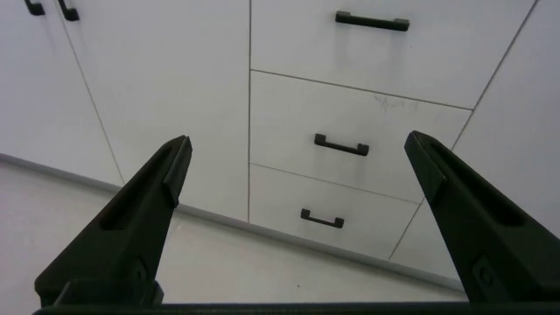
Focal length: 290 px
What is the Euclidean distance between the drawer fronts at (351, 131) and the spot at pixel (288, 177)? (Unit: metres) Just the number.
0.176

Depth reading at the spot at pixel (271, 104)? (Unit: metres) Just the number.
0.534

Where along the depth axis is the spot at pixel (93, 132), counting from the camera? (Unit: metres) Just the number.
0.732

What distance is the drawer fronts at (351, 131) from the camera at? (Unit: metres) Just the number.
0.521

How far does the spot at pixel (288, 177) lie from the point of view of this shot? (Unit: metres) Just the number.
0.626

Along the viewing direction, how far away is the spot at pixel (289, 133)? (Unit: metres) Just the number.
0.560

